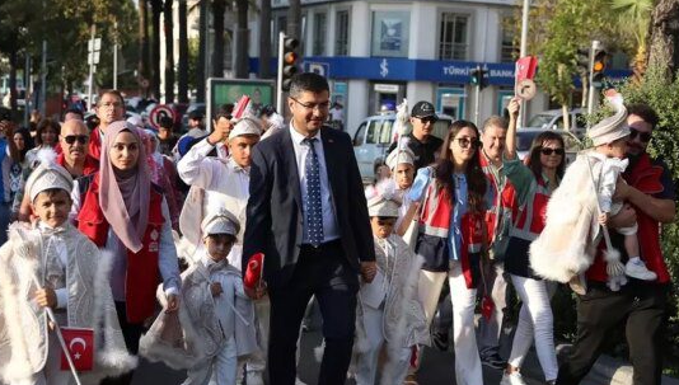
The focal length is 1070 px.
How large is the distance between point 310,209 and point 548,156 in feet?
7.19

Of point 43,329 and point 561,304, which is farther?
point 561,304

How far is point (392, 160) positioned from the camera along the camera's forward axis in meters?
7.87

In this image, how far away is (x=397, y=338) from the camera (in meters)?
6.50

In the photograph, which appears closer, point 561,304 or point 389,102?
point 561,304

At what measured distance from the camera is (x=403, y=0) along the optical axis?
51.2 m

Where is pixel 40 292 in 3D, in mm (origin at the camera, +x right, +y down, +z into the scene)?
(-1408, 473, 4964)

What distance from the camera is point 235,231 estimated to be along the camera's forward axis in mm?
6476

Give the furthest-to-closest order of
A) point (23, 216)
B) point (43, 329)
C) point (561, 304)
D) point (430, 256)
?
point (561, 304)
point (430, 256)
point (23, 216)
point (43, 329)

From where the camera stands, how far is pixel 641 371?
5782 millimetres

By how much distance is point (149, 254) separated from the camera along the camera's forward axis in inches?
218

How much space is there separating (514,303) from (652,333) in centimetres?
379

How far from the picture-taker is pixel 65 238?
511 centimetres

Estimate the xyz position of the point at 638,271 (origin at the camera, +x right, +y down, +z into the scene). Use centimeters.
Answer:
(158, 42, 572)

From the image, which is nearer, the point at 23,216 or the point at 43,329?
the point at 43,329

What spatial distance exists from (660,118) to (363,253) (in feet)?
13.3

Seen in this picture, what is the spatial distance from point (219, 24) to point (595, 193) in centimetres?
4152

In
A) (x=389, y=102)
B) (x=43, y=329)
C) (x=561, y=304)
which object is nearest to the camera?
(x=43, y=329)

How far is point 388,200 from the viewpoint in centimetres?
658

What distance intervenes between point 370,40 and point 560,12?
1703 centimetres

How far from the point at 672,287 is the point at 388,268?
88.2 inches

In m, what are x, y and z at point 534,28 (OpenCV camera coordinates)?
(7.43, -6.26, 41.18)

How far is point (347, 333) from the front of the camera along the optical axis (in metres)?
5.88
